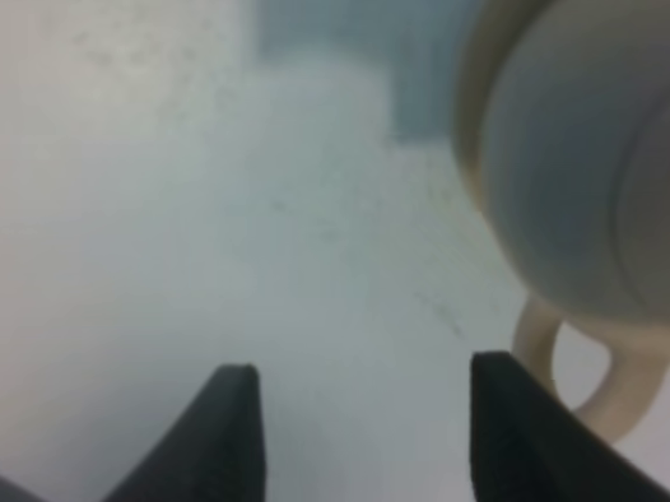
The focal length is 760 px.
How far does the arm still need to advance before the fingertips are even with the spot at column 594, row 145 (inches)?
About 1.5 inches, forward only.

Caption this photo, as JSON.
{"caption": "A rounded pale object with a beige handle, near two dark gripper fingers"}

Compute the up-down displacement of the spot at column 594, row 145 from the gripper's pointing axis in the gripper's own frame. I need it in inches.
About 1.1 inches up.

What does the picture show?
A blurry close-up of a pale surface with a rounded grey-white object with a beige loop handle at the right, and two dark gripper fingers at the bottom.

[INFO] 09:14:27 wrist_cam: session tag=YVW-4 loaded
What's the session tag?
The session tag is YVW-4.

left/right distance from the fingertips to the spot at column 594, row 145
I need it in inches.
I'd say 1.8 inches right.

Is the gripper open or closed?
It's open

